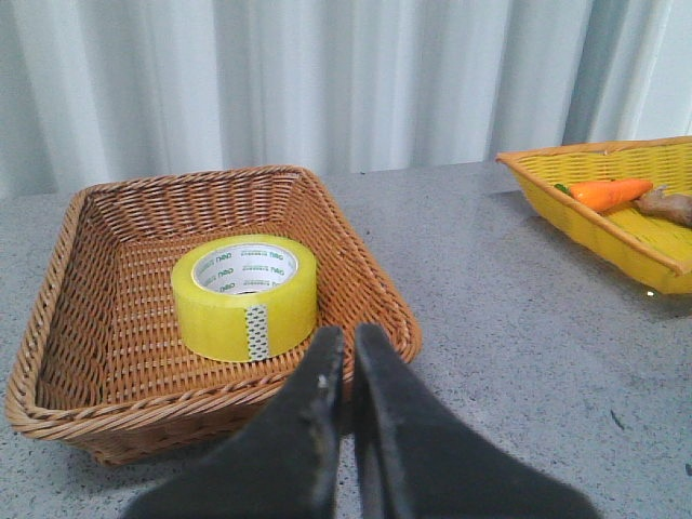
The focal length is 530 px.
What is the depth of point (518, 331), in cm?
45.6
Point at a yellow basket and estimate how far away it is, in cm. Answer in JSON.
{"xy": [650, 248], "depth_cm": 46.0}
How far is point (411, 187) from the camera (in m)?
0.732
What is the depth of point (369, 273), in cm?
40.7
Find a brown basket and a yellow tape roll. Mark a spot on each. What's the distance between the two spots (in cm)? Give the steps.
Brown basket: pixel (106, 381), depth ≈ 36.9 cm
Yellow tape roll: pixel (251, 316), depth ≈ 37.4 cm
Offset across the image ≈ 10.7 cm
Depth offset = 37.4 - 36.9 = 0.5 cm
Straight-line distance = sqrt(offset across the image^2 + depth offset^2) = sqrt(10.7^2 + 0.5^2) = 10.7 cm
